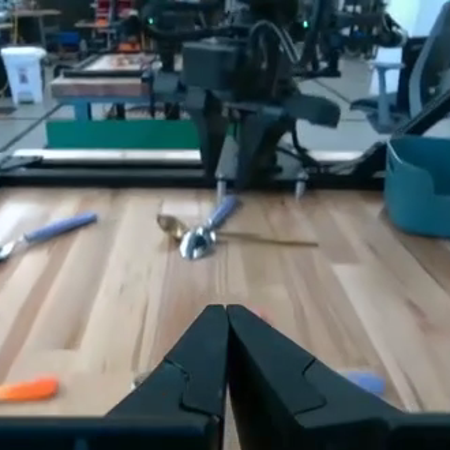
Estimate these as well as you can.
What depth would a depth sensor at the camera report for the bin at pixel (22, 56)? Roughly is fine. -> 15 feet
Does the bin at pixel (22, 56) stretch wider than 0.8 feet? -> yes
longest dimension the bin at pixel (22, 56)
Roughly is fine. -> 2 feet
